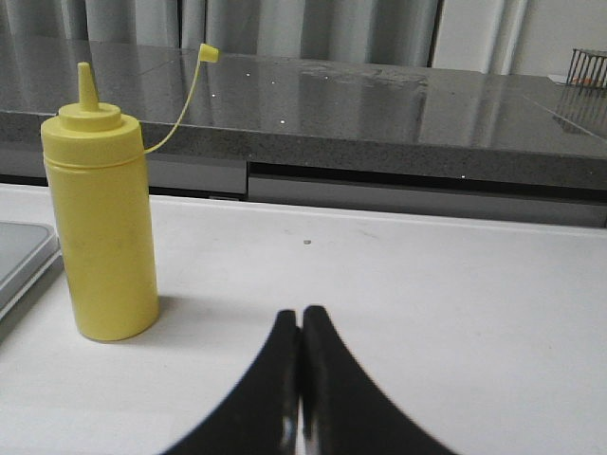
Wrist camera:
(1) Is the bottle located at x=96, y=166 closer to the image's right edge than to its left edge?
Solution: No
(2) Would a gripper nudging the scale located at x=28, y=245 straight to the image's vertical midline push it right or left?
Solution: Right
